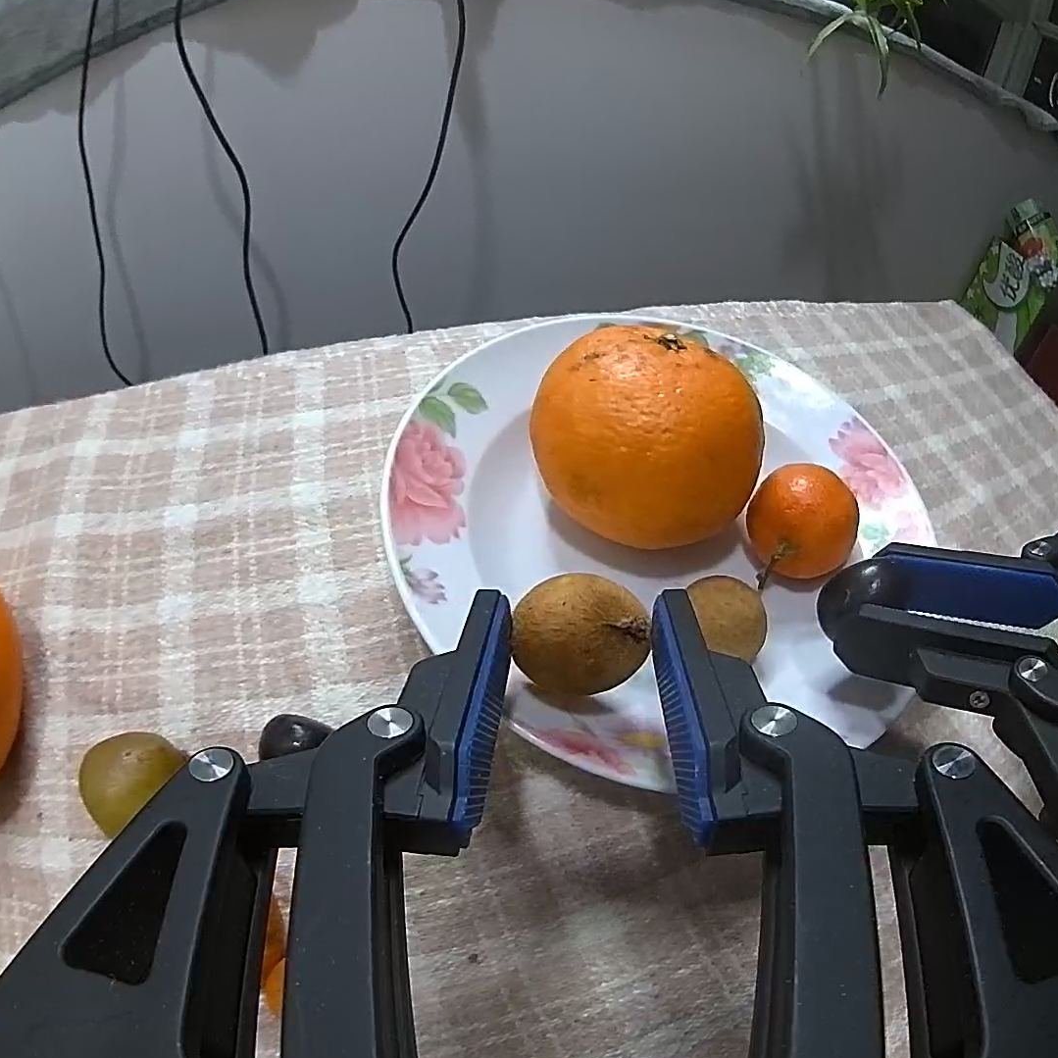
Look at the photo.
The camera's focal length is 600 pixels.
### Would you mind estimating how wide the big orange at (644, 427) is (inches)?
2.8 in.

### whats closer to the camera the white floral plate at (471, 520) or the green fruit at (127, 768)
The green fruit.

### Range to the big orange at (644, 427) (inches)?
6.3 in.

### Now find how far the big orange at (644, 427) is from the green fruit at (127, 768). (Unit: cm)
16.1 cm.

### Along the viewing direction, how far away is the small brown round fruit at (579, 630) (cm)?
11.5 cm.

